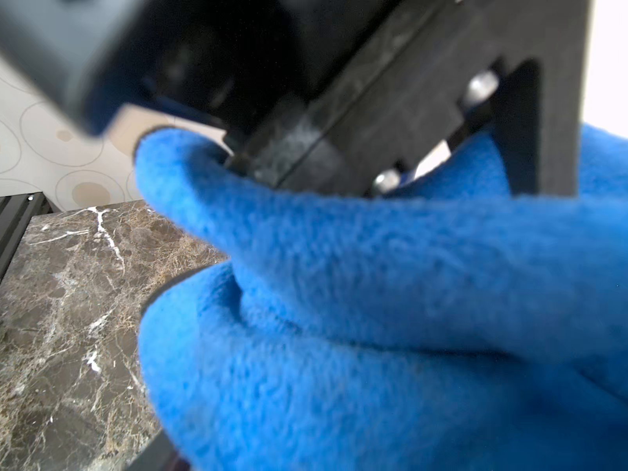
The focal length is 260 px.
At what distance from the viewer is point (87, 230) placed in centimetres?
42.5

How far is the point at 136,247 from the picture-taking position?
40.9 centimetres

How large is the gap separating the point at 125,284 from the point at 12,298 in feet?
0.387

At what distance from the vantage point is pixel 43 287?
34.0 cm

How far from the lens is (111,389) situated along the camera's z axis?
260 mm

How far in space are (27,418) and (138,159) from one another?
0.329m

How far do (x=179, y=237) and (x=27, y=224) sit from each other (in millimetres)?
237

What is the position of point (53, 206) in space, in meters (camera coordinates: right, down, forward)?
(-0.490, -0.051, 0.504)

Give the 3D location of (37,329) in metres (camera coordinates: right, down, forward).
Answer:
(-0.307, 0.098, 0.299)

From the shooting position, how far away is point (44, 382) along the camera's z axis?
10.24 inches

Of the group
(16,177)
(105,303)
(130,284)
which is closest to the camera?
(105,303)

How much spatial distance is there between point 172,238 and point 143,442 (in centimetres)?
26.7

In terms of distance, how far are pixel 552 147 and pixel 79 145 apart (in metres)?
0.645

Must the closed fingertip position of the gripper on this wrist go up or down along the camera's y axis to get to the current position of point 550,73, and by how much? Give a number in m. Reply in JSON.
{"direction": "up", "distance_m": 0.078}

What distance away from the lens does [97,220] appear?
0.445 meters

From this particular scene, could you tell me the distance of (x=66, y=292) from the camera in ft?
1.108

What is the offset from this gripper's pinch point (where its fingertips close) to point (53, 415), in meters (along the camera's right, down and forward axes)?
(-0.235, 0.100, 0.146)

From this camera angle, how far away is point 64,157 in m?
0.476

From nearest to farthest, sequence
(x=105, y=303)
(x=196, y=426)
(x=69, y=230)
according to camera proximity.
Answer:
(x=196, y=426) → (x=105, y=303) → (x=69, y=230)

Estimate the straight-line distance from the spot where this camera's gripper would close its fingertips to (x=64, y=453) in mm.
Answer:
270

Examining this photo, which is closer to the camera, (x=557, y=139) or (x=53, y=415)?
(x=557, y=139)

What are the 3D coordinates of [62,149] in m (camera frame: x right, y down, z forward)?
(-0.442, -0.141, 0.470)

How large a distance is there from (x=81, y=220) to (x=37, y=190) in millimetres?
133

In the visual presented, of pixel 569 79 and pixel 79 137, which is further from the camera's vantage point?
pixel 79 137

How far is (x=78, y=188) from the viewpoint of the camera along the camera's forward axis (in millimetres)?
510

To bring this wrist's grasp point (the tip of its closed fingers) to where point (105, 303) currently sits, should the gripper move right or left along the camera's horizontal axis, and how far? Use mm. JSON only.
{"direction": "left", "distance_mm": 260}
